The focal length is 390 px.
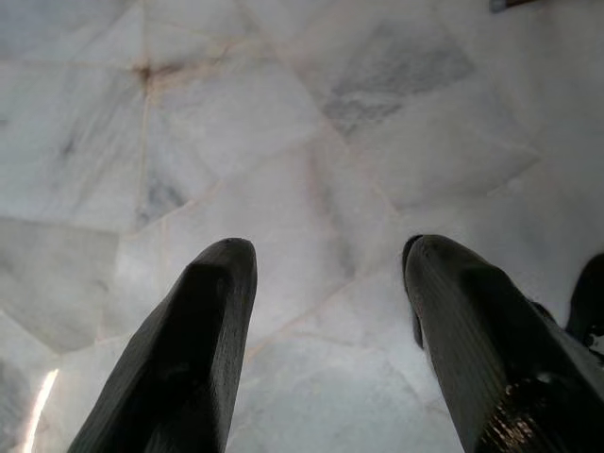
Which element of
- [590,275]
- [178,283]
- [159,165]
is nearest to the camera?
[178,283]

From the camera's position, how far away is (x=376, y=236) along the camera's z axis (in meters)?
0.655

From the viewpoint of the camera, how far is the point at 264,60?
0.702 meters

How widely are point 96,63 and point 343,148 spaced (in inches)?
22.28

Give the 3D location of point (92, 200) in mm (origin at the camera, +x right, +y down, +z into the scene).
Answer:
(-442, -52, 772)

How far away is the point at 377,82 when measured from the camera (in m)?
0.663

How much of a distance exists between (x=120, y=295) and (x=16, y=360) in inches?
11.63

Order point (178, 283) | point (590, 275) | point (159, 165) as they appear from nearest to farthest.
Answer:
1. point (178, 283)
2. point (590, 275)
3. point (159, 165)

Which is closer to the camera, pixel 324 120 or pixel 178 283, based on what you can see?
pixel 178 283

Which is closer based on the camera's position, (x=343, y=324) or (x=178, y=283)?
(x=178, y=283)

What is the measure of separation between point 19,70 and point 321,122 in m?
0.700

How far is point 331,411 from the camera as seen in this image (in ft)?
2.185

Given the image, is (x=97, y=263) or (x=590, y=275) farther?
(x=97, y=263)

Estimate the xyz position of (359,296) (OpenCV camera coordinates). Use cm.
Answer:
(8.8, 12.3, 65.7)

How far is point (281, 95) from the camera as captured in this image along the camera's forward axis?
690 millimetres

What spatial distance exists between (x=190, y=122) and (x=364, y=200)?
0.363 m

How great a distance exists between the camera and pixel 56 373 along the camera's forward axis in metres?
0.784

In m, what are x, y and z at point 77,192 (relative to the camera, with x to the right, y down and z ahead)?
(-0.477, -0.068, 0.782)

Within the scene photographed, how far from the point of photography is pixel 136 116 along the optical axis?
757 millimetres

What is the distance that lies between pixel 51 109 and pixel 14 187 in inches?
7.47

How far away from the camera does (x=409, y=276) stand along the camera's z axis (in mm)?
101

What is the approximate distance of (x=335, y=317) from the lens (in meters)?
0.664

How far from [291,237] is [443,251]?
1.954ft
